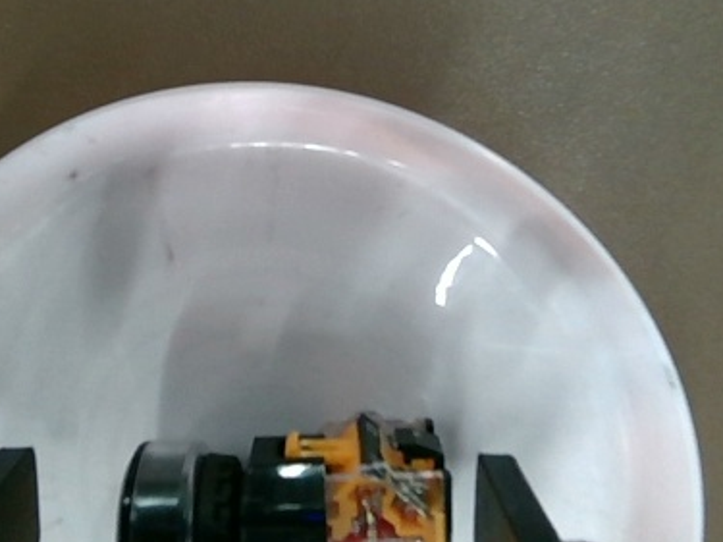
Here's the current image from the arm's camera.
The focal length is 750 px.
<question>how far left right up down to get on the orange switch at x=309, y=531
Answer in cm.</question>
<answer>Move 1.0 cm right and 0.4 cm down.</answer>
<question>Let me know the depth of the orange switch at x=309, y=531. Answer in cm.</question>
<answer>About 14.7 cm from the camera.</answer>
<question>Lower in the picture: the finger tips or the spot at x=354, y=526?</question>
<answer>In the picture, the spot at x=354, y=526 appears lower than the finger tips.</answer>
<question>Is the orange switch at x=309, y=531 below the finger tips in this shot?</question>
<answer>Yes.</answer>
